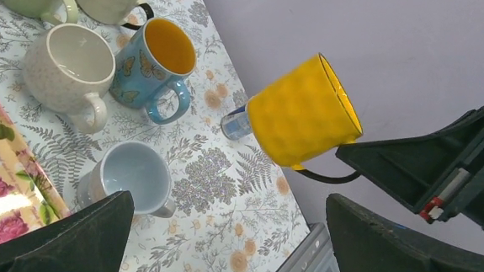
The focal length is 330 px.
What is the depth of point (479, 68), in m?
0.503
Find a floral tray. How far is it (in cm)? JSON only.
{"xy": [14, 200], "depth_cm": 35.6}
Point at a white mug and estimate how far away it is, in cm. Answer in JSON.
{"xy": [130, 167], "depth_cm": 40.6}
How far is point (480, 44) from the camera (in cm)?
49.3
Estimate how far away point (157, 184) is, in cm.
39.8
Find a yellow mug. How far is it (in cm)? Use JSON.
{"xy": [302, 116], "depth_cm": 28.9}
